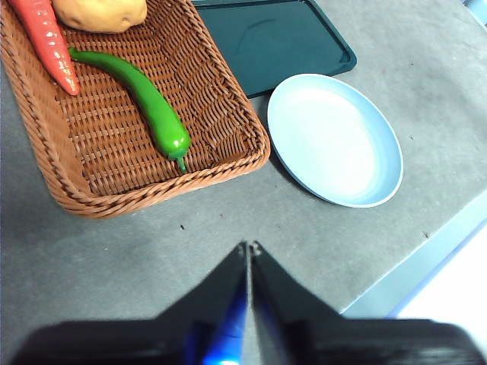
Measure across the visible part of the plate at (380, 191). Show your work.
Physical size ≈ 19.8 cm
Edge pixels: (277, 85), (390, 198)
Size in the image = √((390 − 277)² + (198 − 85)²) = 160 px
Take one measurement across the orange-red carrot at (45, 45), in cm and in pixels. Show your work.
Physical size ≈ 2.8 cm
Edge pixels: (36, 51), (63, 37)
Size in the image = √((63 − 36)² + (51 − 37)²) = 30 px
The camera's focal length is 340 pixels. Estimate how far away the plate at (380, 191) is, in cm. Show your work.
Depth = focal length × physical size / size in the image = 340 × 19.8 / 160 = 42.1 cm
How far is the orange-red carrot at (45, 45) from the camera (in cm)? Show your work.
Depth = focal length × physical size / size in the image = 340 × 2.8 / 30 = 31.7 cm
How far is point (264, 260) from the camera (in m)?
0.112
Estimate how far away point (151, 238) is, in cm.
32.0
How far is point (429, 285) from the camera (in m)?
0.421
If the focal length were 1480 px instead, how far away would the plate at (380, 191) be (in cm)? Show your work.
Depth = focal length × physical size / size in the image = 1480 × 19.8 / 160 = 183.2 cm
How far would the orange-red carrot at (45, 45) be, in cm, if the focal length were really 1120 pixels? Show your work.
Depth = focal length × physical size / size in the image = 1120 × 2.8 / 30 = 104.5 cm
